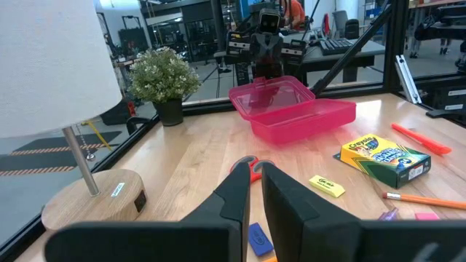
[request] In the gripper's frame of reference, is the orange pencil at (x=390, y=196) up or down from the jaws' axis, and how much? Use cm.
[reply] Down by 12.7 cm.
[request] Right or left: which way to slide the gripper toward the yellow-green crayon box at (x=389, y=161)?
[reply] Right.
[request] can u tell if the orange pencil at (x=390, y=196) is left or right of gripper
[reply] Right.
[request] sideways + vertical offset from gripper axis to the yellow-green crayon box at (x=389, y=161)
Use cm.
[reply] Right by 21.5 cm, down by 10.0 cm.
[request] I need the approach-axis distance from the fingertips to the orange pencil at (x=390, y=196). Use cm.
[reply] 16.4 cm.
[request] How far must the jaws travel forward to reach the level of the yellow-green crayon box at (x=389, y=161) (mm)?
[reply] 213 mm.
